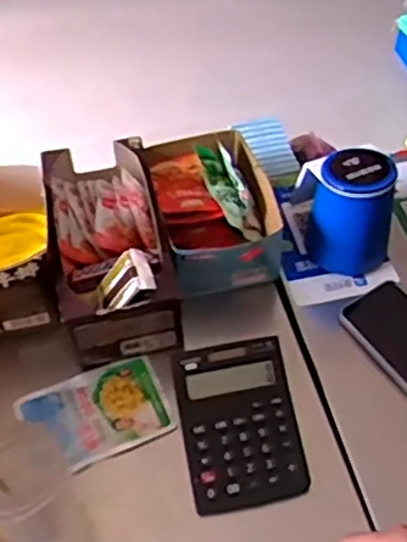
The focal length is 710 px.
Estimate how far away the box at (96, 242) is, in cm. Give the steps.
Edges: (64, 148), (109, 362)
Real span ≈ 21.3 cm
Span in pixels = √((109 − 64)² + (362 − 148)²) = 219 px
Depth = focal length × real span / span in pixels = 710 × 21.3 / 219 = 69.1 cm
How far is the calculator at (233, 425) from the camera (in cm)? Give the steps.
Edges: (222, 344), (255, 508)
Real span ≈ 14.6 cm
Span in pixels = √((255 − 222)² + (508 − 344)²) = 167 px
Depth = focal length × real span / span in pixels = 710 × 14.6 / 167 = 62.1 cm
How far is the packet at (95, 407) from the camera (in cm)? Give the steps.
Edges: (19, 419), (151, 364)
Real span ≈ 12.8 cm
Span in pixels = √((151 − 19)² + (419 − 364)²) = 143 px
Depth = focal length × real span / span in pixels = 710 × 12.8 / 143 = 63.6 cm
